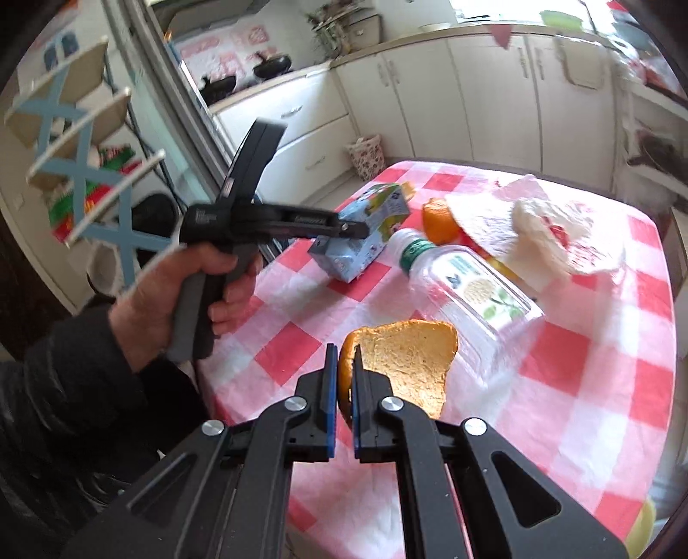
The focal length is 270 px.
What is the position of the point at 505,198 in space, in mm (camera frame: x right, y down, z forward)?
(214, -119, 290)

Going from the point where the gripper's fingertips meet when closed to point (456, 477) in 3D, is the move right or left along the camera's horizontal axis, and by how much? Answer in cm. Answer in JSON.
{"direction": "right", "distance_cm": 3.2}

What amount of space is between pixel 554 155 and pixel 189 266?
1.300 m

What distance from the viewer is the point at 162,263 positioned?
173mm

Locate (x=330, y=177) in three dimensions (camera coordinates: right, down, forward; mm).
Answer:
(-86, -651, 1476)

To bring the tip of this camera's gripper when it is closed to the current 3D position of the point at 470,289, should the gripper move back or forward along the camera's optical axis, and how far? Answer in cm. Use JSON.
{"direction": "forward", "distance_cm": 3.5}

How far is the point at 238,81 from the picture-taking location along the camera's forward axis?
1154mm

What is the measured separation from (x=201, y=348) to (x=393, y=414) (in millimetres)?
184

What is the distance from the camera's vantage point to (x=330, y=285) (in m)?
0.301

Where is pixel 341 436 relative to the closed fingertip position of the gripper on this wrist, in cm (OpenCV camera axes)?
(-0.3, 7.4, 4.7)

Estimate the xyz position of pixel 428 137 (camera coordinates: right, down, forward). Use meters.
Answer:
(0.444, -0.797, 1.197)

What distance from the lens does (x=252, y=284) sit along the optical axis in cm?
21.6

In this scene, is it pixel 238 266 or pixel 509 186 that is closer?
pixel 238 266

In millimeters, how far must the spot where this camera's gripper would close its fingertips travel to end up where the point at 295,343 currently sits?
138

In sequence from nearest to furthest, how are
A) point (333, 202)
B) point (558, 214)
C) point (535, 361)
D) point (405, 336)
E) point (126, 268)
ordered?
point (405, 336)
point (535, 361)
point (558, 214)
point (126, 268)
point (333, 202)

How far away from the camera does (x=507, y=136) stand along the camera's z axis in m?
0.883

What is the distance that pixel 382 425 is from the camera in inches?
2.90

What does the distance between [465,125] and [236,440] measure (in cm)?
138.1

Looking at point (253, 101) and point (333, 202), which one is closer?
point (253, 101)

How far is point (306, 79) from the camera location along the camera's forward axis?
111.4cm

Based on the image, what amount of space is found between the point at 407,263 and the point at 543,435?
0.592ft

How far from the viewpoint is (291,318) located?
0.283 meters

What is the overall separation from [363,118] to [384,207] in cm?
141.7

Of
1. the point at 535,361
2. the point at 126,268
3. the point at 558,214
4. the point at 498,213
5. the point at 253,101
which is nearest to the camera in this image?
the point at 535,361

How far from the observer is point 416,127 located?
3.917 ft

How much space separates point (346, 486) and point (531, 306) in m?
0.172

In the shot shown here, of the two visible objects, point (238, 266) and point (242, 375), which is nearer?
point (238, 266)
